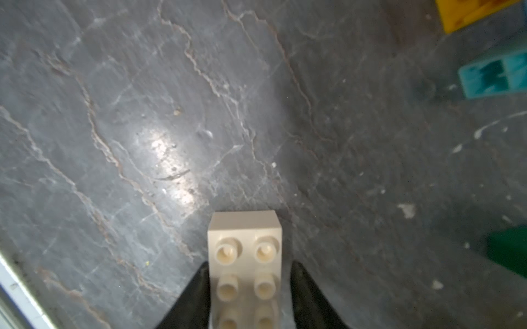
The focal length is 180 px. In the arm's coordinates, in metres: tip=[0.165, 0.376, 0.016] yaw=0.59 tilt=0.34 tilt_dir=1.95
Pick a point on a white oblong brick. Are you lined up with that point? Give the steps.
White oblong brick: pixel (244, 250)
Spot straight below the gripper: (255, 269)
Offset right in the picture ≈ -0.006 m
Offset up in the picture ≈ 0.021 m
Picture right, in the arm's axes = (cos(yaw), sin(yaw)) = (cos(0.59), sin(0.59)) = (0.831, 0.556)
Picture up, in the arm's axes = (-sin(yaw), cos(yaw)) = (-0.556, 0.831)
Move = offset right × picture right + offset up × picture up = -0.006 × (0.831, 0.556) + 0.021 × (-0.556, 0.831) = (-0.017, 0.014) m
Goal = tip + move = (0.165, 0.376) + (-0.017, 0.014) = (0.148, 0.390) m
Length of the move = √((-0.017)² + 0.014²) = 0.022 m
Lined up (within 0.02 m)? 0.022 ≥ 0.02, so no
